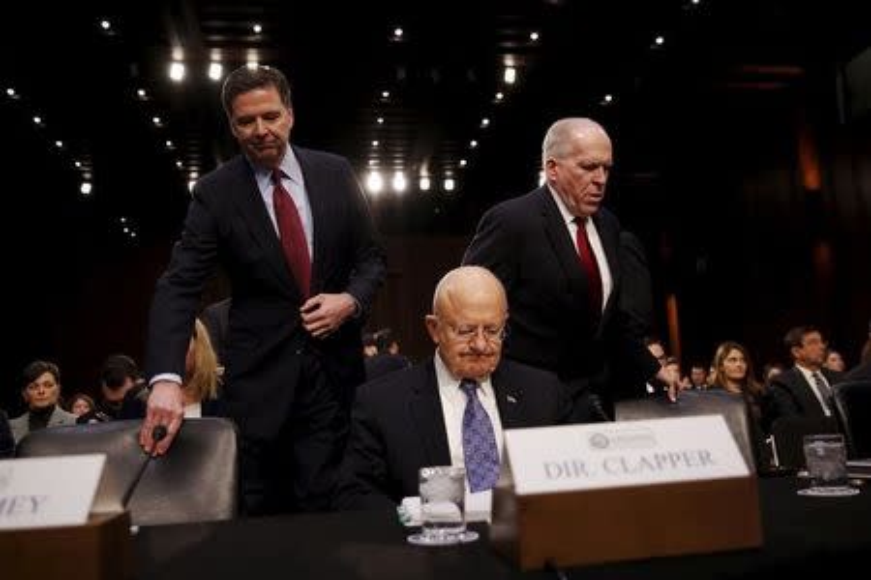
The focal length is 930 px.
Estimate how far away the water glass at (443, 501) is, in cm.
130.0
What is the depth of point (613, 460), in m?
1.117
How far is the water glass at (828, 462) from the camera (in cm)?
156.3
